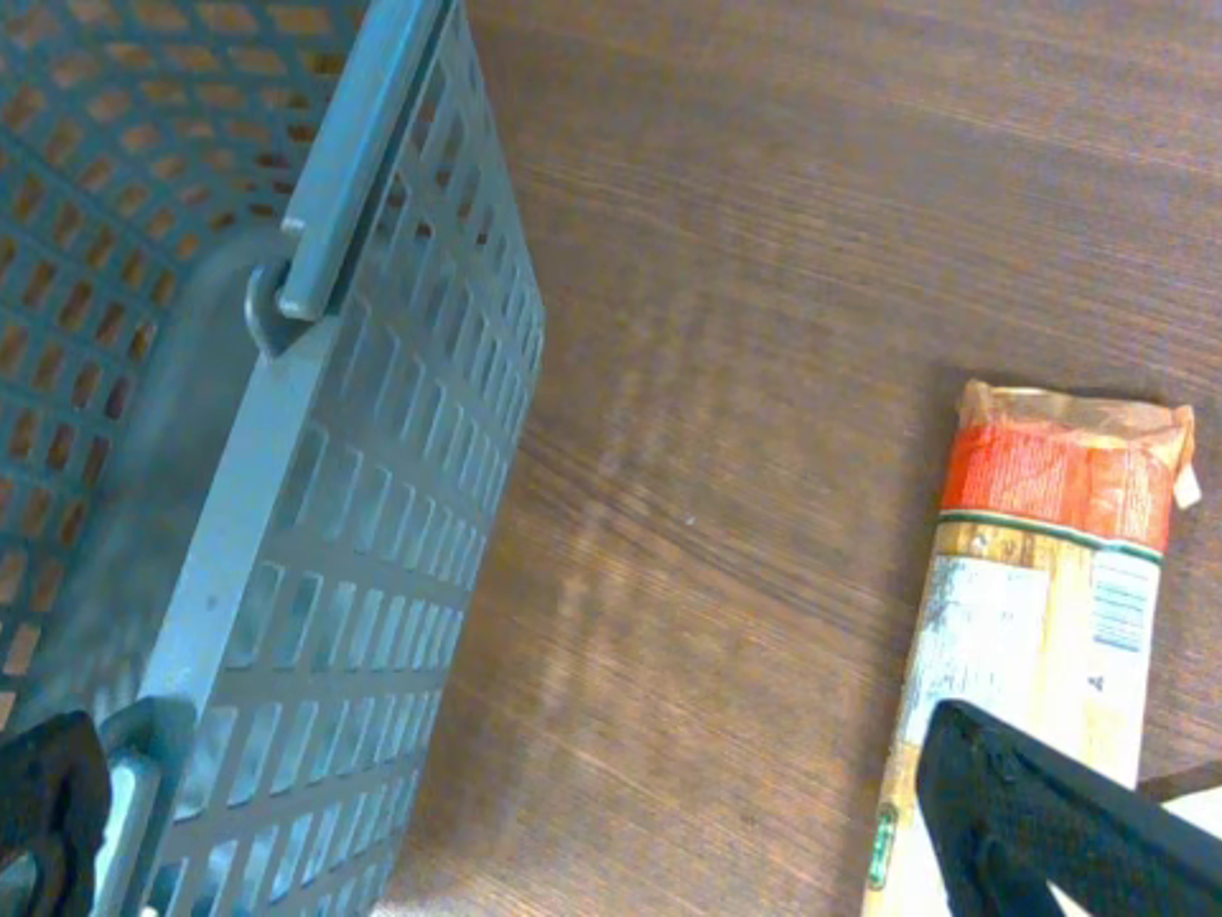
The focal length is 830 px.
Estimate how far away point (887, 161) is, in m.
0.44
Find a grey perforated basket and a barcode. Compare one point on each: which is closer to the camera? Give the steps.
Grey perforated basket: at (62, 202), depth ≈ 40.0 cm
Barcode: at (1123, 576), depth ≈ 32.9 cm
Compare the depths: 32.9 < 40.0
Closer: barcode
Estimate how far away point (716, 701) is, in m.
0.39
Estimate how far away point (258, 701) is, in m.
0.19
